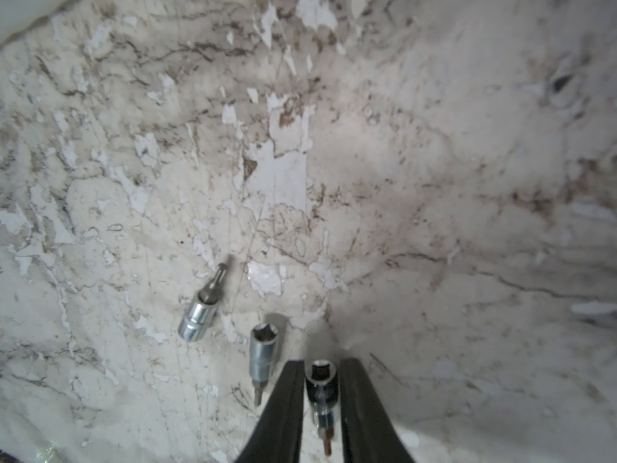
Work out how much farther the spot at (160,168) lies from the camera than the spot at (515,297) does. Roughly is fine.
3 cm.
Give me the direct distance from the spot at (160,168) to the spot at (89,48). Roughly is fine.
5 cm.
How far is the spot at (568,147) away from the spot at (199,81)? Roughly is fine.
11 cm.
